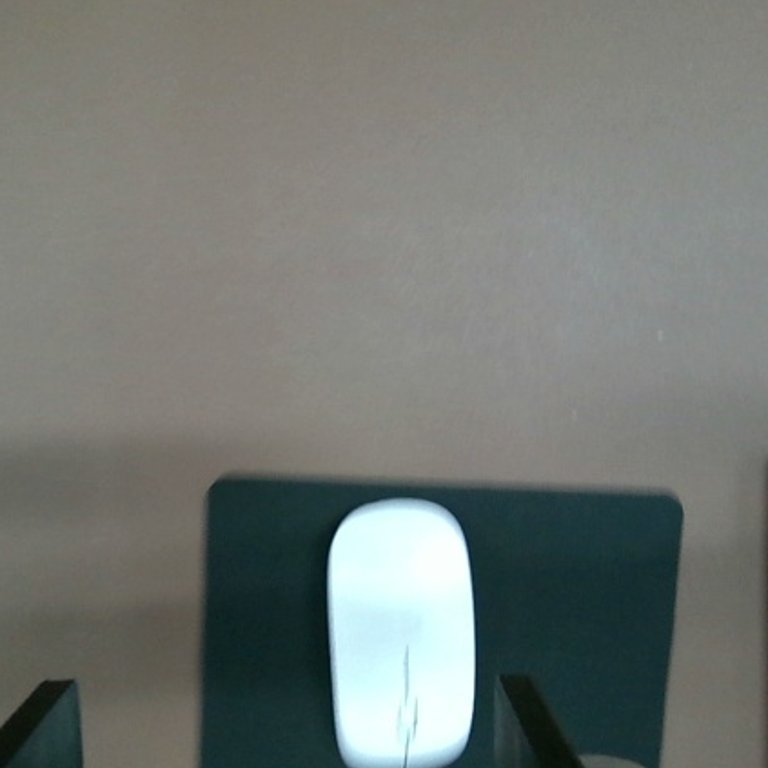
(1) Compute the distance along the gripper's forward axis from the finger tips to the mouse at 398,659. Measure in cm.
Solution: About 12.0 centimeters.
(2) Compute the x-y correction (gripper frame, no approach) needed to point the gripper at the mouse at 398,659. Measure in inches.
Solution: Right 1.4 inches, then down 1.8 inches.
